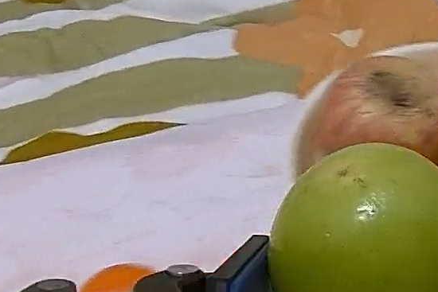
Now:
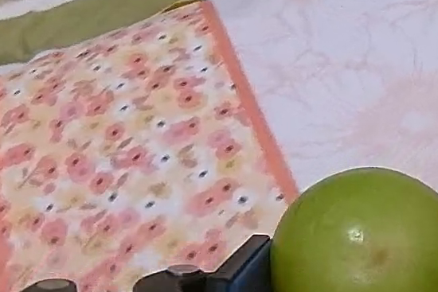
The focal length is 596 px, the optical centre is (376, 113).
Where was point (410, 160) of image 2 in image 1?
out of view
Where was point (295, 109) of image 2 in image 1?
out of view
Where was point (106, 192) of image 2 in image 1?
out of view
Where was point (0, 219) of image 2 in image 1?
out of view
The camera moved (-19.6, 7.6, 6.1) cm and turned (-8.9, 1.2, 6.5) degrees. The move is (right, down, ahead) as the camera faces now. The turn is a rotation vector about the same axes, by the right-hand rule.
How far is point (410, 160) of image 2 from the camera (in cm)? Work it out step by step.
Same point in image 1: out of view, so can't triangulate
Estimated depth ≈ 20.1 cm
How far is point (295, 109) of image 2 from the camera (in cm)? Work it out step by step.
Same point in image 1: out of view, so can't triangulate
Estimated depth ≈ 21.6 cm
